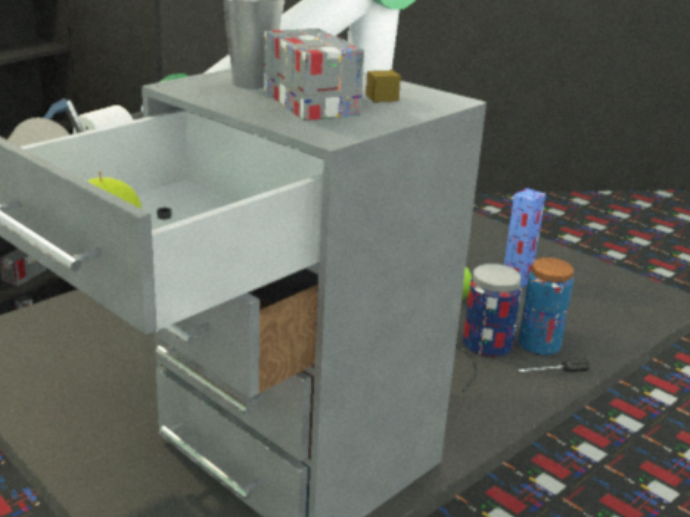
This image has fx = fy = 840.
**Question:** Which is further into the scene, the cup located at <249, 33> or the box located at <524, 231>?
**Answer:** box

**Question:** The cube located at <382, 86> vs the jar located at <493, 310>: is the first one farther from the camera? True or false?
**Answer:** False

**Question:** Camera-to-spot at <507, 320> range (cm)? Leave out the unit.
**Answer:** 140.1

